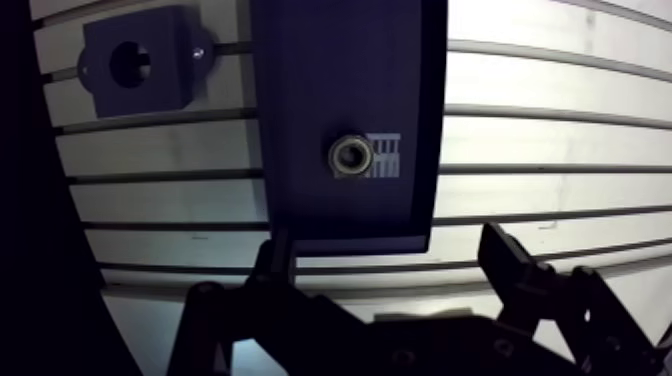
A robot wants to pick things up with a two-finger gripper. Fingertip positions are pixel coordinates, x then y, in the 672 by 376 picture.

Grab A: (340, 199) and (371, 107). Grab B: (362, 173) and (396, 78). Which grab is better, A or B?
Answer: A

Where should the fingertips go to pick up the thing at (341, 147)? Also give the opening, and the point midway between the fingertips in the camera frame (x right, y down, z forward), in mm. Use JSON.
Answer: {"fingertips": [[315, 162], [386, 148]], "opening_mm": 55, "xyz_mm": [22, -27, 285]}

